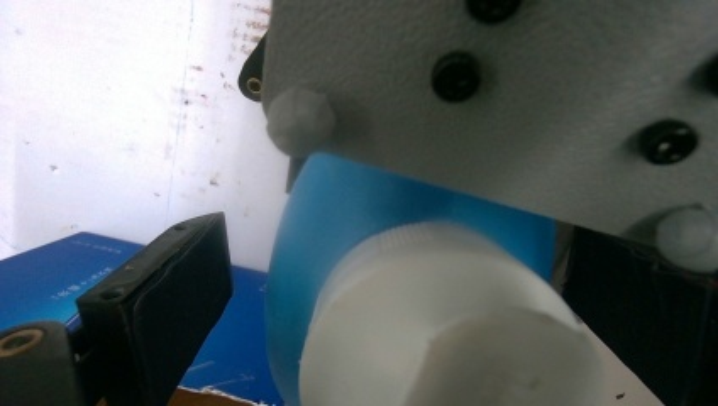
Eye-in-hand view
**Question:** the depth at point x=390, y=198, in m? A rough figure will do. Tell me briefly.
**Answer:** The camera is separated from point x=390, y=198 by 0.08 metres.

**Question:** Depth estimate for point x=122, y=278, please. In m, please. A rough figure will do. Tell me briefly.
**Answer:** Measured from the camera, point x=122, y=278 is 0.07 metres away.

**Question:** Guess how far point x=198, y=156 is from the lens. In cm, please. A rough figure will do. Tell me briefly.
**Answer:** Seen from the camera, point x=198, y=156 lies at a depth of 34 centimetres.

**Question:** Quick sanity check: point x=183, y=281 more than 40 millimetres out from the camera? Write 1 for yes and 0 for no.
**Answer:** 1

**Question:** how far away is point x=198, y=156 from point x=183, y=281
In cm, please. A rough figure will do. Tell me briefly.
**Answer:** Straight-line distance, point x=183, y=281 to point x=198, y=156: 30 centimetres.

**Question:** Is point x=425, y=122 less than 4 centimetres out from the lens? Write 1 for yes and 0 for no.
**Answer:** 0

